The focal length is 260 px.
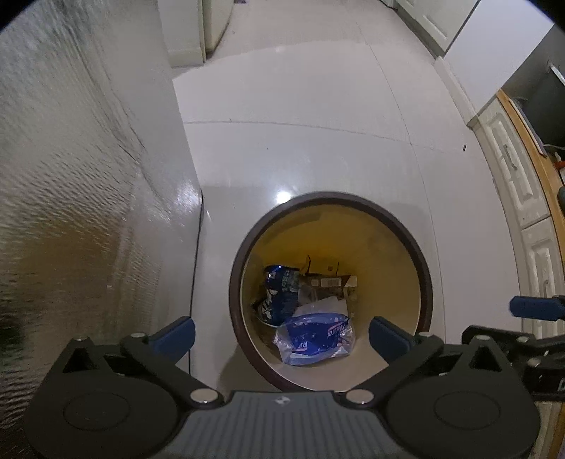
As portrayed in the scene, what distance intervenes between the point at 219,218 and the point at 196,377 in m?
0.338

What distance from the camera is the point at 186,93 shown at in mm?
656

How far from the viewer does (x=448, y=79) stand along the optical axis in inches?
32.90

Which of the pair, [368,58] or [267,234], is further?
[368,58]

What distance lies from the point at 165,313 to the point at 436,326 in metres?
0.595

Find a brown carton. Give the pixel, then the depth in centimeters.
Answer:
(329, 282), 46.2 centimeters

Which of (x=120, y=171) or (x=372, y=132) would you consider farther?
(x=372, y=132)

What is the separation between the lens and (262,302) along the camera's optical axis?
435 millimetres

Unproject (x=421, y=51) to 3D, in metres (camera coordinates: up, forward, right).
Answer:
(1.132, 0.956, 0.765)

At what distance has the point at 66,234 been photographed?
0.328ft

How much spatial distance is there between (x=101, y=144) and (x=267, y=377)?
0.815ft

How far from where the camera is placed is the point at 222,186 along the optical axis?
58.3 centimetres

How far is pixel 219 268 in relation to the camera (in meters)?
0.533

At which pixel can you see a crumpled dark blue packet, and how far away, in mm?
(279, 293), 432 mm

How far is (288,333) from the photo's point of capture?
0.411m

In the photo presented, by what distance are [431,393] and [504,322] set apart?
2.831ft

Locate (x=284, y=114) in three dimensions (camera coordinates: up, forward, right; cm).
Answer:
(40.3, 66.6, 0.8)

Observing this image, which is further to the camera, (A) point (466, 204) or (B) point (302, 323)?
(A) point (466, 204)

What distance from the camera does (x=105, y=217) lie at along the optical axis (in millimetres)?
140
